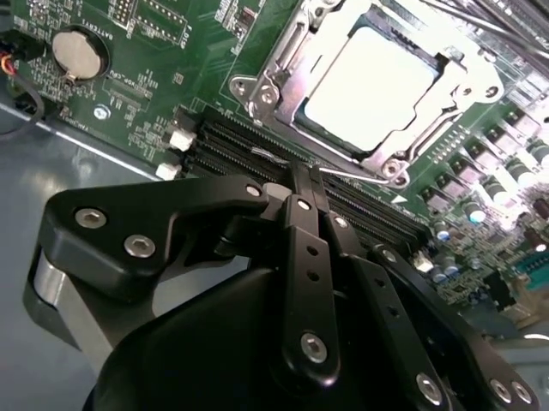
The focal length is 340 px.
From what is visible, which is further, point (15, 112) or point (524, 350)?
point (524, 350)

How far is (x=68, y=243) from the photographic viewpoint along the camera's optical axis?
6.6 cm

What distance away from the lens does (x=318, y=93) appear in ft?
0.469

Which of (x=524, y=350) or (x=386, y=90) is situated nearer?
(x=386, y=90)

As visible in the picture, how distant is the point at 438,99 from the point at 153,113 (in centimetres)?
12.9

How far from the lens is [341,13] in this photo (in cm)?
12.4

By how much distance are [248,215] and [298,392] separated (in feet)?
0.192

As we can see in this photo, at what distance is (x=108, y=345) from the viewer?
2.45 inches

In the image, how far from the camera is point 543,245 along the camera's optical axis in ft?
0.600

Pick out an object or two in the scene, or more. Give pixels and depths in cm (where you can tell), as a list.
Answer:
- cpu cover (451, 90): 14.0 cm
- thin wire locking lever (365, 177)
- coin battery (77, 53): 14.2 cm

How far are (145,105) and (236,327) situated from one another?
129 mm

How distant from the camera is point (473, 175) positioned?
6.47 inches

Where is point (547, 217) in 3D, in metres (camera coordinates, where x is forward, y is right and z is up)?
(0.173, 0.141, -0.007)

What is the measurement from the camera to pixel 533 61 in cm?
13.6

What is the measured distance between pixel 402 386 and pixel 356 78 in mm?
114

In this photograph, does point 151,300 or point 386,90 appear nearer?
point 151,300

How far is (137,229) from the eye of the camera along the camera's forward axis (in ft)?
0.246

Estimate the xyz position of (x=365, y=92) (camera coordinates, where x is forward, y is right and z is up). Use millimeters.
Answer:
(141, 38, 47)
